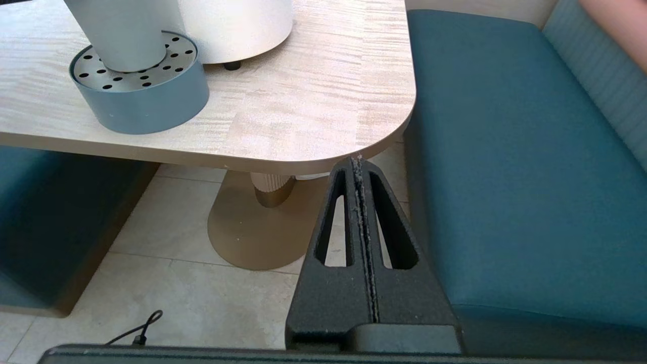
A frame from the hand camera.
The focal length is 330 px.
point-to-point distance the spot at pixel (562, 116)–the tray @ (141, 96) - 88.5 cm.
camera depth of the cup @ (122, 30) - 28.1 cm.
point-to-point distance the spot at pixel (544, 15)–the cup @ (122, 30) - 142.0 cm.
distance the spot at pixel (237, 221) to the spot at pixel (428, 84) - 71.9 cm.
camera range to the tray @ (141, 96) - 29.4 cm.
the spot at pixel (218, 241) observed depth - 103.8 cm.
